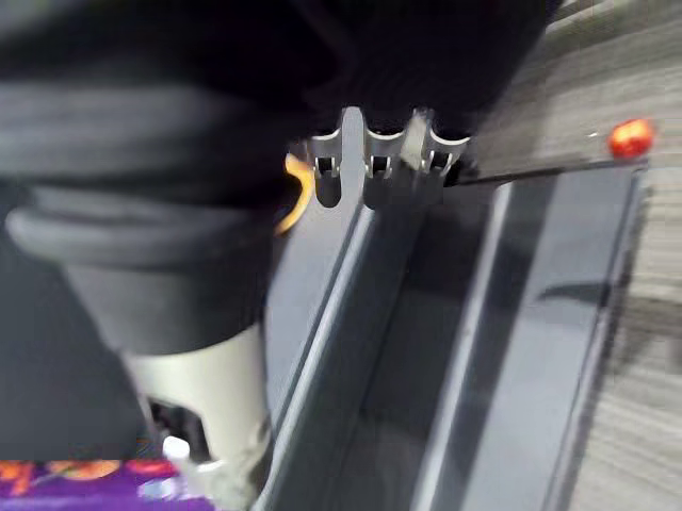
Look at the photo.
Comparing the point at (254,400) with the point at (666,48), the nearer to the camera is the point at (254,400).
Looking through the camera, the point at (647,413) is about 0.429m away.
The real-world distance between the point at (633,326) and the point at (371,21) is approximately 0.608m.
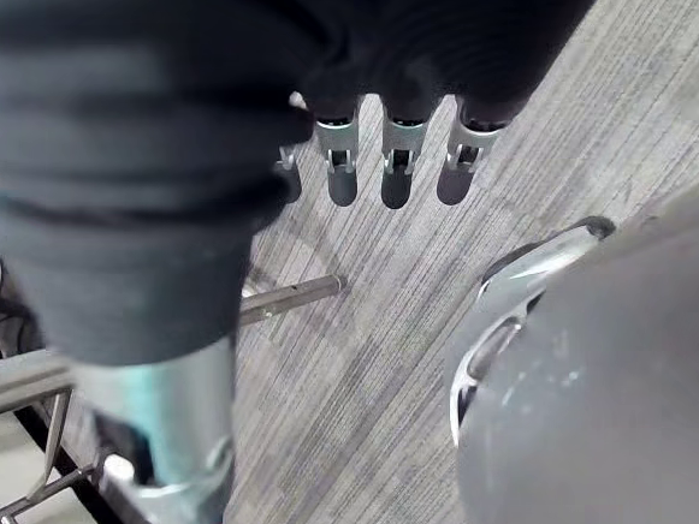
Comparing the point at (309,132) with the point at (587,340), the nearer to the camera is the point at (309,132).
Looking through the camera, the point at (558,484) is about 0.154m away.
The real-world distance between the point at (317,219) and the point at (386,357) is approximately 0.284m.
